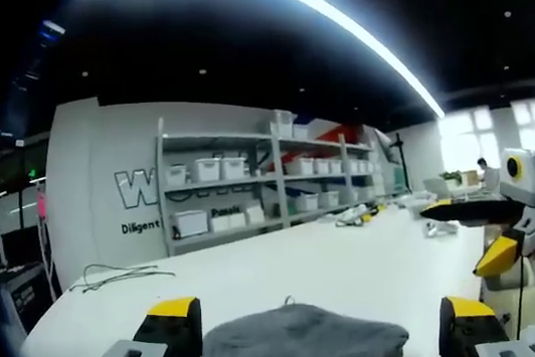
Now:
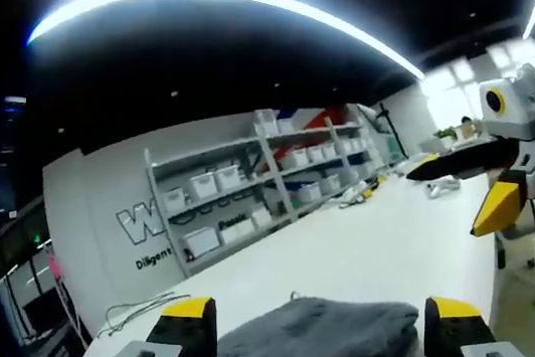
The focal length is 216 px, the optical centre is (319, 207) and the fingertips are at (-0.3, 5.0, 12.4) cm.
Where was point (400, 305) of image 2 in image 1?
[394, 326]
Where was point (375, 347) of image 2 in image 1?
out of view
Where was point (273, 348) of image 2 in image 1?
[274, 345]
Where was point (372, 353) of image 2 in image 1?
out of view
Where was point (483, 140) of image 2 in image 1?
[494, 197]
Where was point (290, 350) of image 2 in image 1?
[292, 349]
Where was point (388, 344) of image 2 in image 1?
out of view
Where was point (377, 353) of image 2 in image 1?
out of view
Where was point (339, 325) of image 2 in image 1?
[338, 334]
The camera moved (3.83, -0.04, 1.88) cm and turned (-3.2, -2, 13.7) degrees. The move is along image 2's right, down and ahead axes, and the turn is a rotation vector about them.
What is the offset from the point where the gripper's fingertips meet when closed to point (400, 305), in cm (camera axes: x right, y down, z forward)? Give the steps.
Same point in image 1: (394, 326)
Lens distortion: too large to triangulate
Estimated depth ≈ 18.1 cm
Right of the camera ≈ 7.8 cm
Down from the camera ≈ 9.4 cm
From the fingertips = (right, down, depth) − fingertips = (7.8, 9.4, 18.1) − (-0.3, 5.0, 12.4) = (8.1, 4.4, 5.7) cm
Would the fingertips close on that exact spot? no
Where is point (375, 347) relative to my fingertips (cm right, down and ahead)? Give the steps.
Same point in image 1: out of view, so can't triangulate
Estimated depth ≈ 13.6 cm
Right of the camera ≈ 4.3 cm
Down from the camera ≈ 10.8 cm
From the fingertips = (right, down, depth) − fingertips = (4.3, 10.8, 13.6) − (-0.3, 5.0, 12.4) = (4.6, 5.8, 1.2) cm
Would the fingertips close on that exact spot? no
